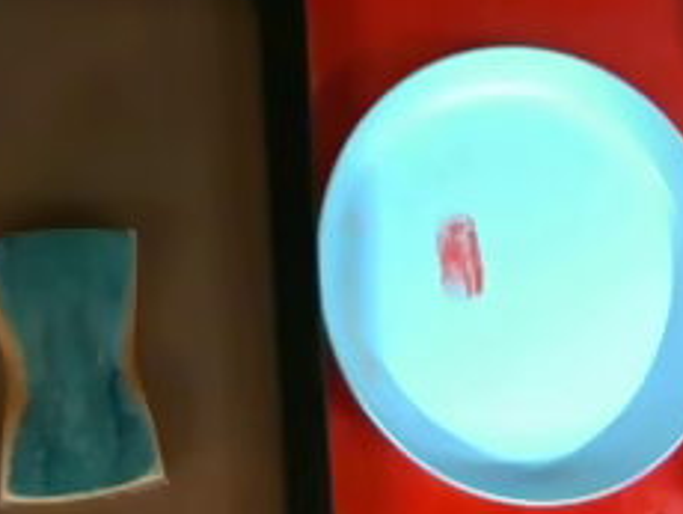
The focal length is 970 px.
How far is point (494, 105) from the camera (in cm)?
41.0
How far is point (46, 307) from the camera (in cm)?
32.2
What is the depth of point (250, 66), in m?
0.384
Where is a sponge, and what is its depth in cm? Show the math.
Pixel: (54, 271)
Opposite edges: (56, 229), (83, 498)
Span in the image = √((83 − 56)² + (498 − 229)²) = 270 px
Real span ≈ 9.0 cm
Depth = focal length × real span / span in the image = 970 × 9.0 / 270 = 32.3 cm
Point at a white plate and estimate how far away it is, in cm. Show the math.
Pixel: (524, 242)
Opposite edges: (525, 49), (525, 500)
Span in the image = 500 − 49 = 451 px
Real span ≈ 18.6 cm
Depth = focal length × real span / span in the image = 970 × 18.6 / 451 = 40.0 cm
